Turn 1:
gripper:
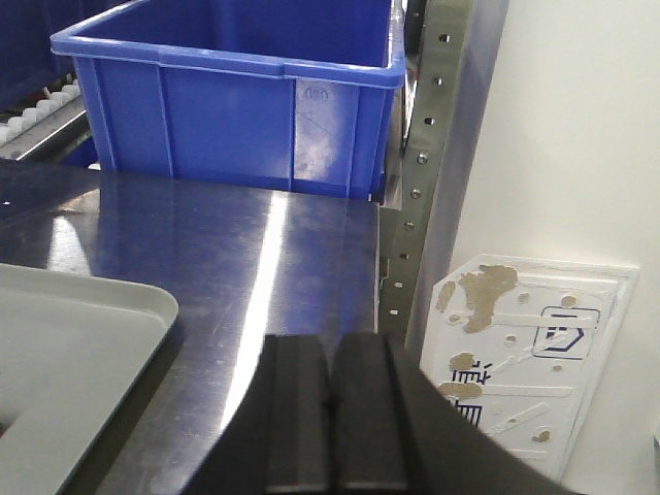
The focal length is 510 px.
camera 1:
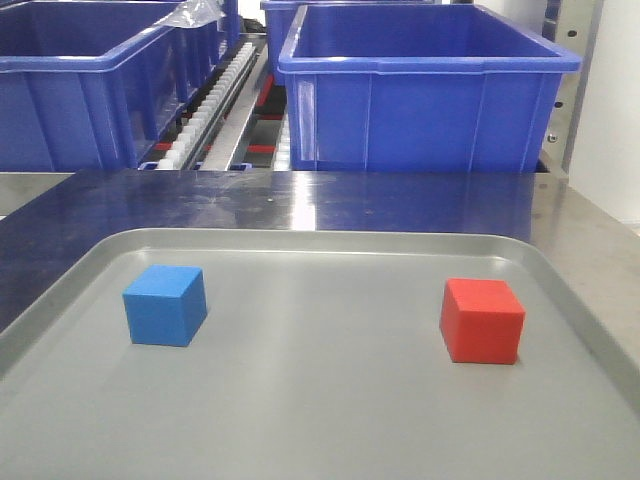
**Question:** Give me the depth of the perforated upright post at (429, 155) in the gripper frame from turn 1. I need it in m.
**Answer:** I'd estimate 0.680 m.

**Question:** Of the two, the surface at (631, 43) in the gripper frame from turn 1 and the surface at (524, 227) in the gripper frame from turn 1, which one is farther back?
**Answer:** The surface at (524, 227) in the gripper frame from turn 1 is further.

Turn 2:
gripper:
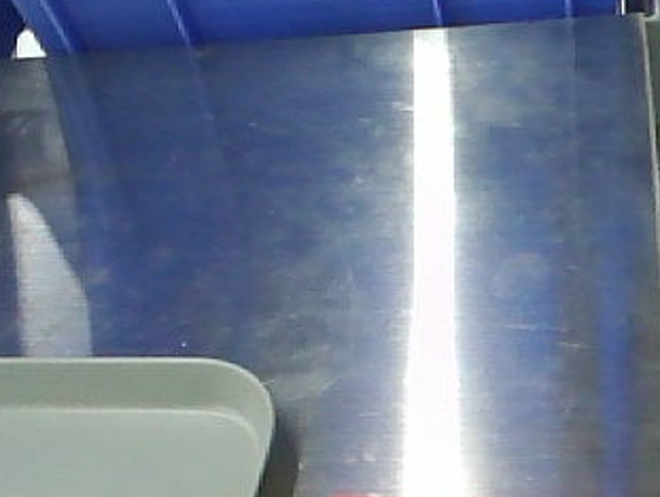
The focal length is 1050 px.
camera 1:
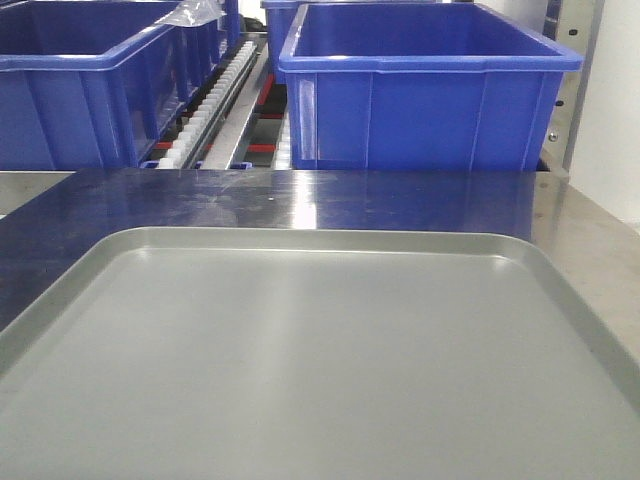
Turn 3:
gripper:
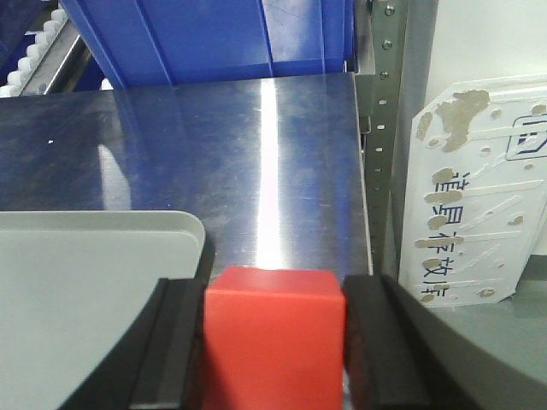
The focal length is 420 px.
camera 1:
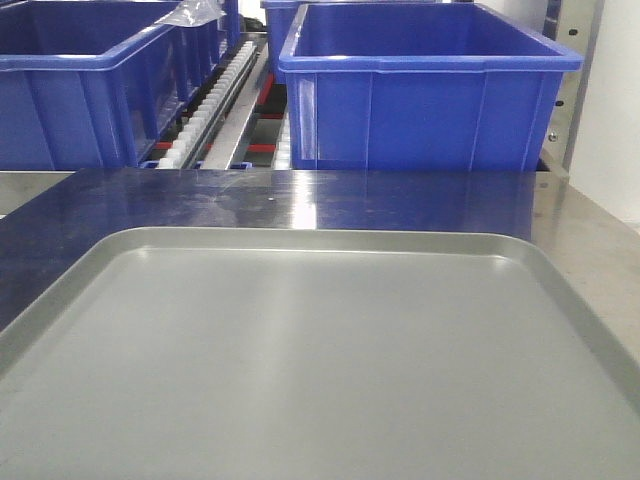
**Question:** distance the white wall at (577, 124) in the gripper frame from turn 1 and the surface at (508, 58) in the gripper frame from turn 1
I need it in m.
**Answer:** Looks like 0.136 m.

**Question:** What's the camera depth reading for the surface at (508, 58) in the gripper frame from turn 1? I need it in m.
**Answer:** The surface at (508, 58) in the gripper frame from turn 1 sits about 0.650 m away.

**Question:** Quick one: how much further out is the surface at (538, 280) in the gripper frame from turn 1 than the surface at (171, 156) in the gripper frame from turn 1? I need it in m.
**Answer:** It's 0.257 m deeper.

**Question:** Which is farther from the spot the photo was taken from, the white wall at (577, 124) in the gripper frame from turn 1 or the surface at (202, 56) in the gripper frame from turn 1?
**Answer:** My answer is the white wall at (577, 124) in the gripper frame from turn 1.

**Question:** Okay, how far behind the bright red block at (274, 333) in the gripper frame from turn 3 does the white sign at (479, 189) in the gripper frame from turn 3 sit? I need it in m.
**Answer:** Looks like 0.766 m.

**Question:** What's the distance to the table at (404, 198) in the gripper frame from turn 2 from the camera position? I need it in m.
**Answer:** 0.429 m, roughly.

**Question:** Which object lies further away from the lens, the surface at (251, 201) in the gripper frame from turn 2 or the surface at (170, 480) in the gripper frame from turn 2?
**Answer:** the surface at (251, 201) in the gripper frame from turn 2

